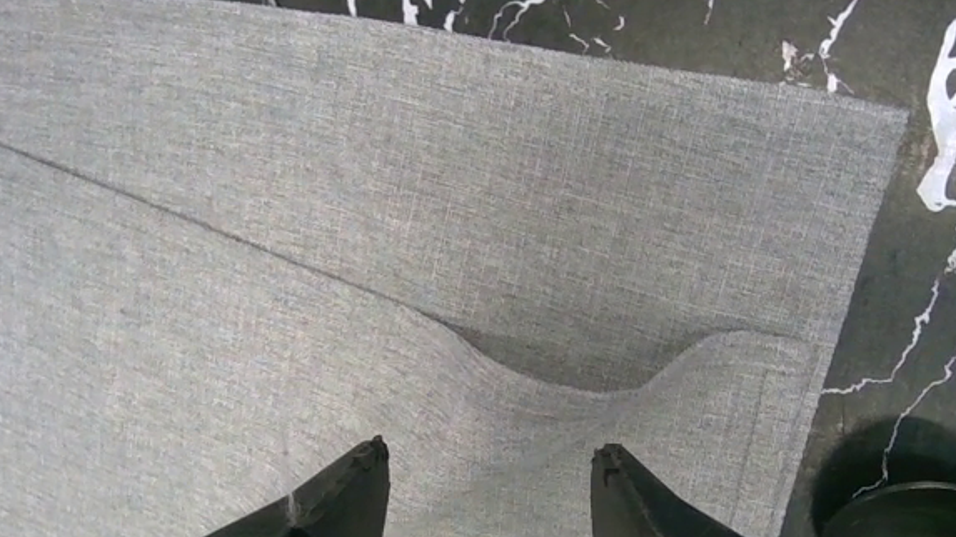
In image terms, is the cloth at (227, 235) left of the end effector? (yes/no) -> Yes.
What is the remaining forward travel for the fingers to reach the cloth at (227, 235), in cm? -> 11.2 cm.
